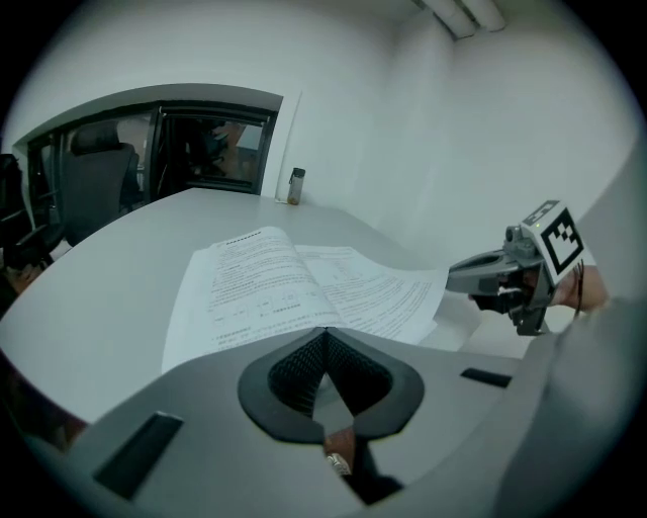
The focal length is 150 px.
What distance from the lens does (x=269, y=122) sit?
82.5 cm

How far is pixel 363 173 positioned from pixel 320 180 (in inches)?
11.49

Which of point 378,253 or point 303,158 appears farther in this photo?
point 303,158

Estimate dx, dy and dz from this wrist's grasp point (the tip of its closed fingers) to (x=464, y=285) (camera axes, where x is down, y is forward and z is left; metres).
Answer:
(-0.018, 0.035, -0.163)

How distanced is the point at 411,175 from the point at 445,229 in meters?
0.338

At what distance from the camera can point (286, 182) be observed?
0.880 m

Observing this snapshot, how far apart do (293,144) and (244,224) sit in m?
0.698

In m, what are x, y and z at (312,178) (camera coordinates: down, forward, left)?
(-0.503, 0.920, 0.072)

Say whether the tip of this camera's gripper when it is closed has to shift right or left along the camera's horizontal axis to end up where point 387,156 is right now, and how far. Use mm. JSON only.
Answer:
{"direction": "right", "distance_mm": 360}

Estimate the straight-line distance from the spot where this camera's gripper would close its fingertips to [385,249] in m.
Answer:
0.473

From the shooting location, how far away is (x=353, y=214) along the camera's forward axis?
102.7 cm

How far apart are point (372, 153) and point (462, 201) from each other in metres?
0.617

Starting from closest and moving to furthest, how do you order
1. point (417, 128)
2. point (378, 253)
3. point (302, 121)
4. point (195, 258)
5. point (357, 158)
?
1. point (195, 258)
2. point (378, 253)
3. point (417, 128)
4. point (302, 121)
5. point (357, 158)

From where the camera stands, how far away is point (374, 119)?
81.8cm

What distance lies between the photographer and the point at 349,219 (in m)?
0.838

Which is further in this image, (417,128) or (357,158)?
(357,158)

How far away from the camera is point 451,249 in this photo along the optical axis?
1.980 feet

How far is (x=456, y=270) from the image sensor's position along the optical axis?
0.167m

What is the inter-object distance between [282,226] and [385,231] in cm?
62.2

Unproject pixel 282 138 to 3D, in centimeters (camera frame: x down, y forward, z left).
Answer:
(-67.8, 72.9, 23.7)

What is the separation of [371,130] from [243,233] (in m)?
1.092

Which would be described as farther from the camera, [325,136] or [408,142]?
[325,136]

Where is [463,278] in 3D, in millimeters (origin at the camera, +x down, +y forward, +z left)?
(27, 144, -166)

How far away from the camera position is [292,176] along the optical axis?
29.67 inches

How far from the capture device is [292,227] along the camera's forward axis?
467 mm

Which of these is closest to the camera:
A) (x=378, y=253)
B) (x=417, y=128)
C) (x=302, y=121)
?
(x=378, y=253)
